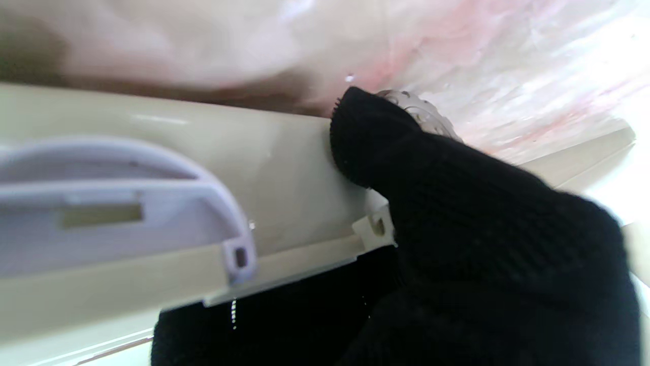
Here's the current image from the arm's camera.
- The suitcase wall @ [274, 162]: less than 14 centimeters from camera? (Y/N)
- Y.
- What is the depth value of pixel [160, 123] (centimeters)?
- 7.2 centimeters.
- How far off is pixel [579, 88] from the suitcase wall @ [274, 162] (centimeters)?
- 24.9 centimeters.
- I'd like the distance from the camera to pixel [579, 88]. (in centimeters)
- 20.9 centimeters.
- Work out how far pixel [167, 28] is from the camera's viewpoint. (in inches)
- 2.9 inches.
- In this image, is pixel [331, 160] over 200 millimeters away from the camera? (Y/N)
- N.
